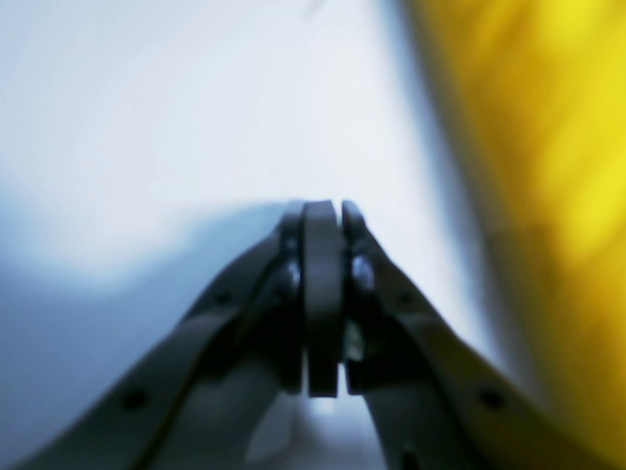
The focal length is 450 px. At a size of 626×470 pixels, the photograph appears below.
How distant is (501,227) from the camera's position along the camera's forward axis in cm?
11.7

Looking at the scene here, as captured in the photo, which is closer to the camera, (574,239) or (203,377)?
(203,377)

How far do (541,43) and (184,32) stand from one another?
0.090 metres

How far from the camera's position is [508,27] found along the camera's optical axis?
0.113m

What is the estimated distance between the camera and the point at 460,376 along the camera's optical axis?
0.067 metres

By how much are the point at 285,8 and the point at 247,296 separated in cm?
7.3

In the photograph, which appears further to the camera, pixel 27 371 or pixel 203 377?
pixel 27 371

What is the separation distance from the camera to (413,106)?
0.374 ft

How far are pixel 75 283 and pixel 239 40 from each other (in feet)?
0.244

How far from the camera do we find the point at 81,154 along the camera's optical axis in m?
0.114

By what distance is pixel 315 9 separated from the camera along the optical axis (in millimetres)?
112

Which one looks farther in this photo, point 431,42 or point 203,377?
point 431,42

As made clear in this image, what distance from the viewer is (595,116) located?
11.6cm

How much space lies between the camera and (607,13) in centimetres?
11.4

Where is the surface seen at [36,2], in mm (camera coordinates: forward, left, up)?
(111, 68, 57)

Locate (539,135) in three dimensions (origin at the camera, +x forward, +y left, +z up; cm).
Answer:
(11.5, -5.8, 2.6)

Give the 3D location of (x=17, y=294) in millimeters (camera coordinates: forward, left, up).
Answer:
(117, 76, -15)

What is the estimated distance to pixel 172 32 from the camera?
11.2 centimetres

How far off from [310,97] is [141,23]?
45 millimetres

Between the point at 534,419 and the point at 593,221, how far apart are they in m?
0.078
